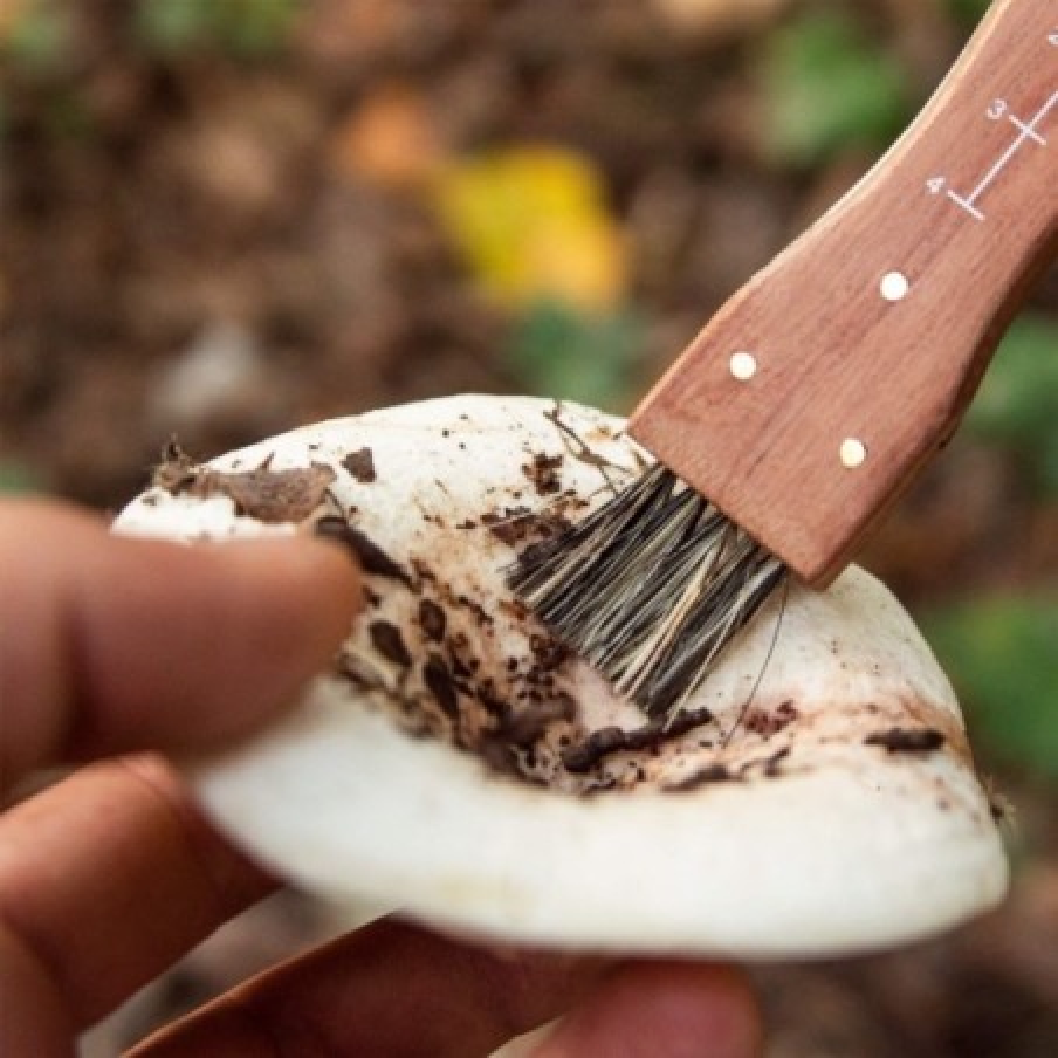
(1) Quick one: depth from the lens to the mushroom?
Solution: Maybe 27.1 cm.
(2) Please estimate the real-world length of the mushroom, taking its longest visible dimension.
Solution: About 9.5 cm, I think.
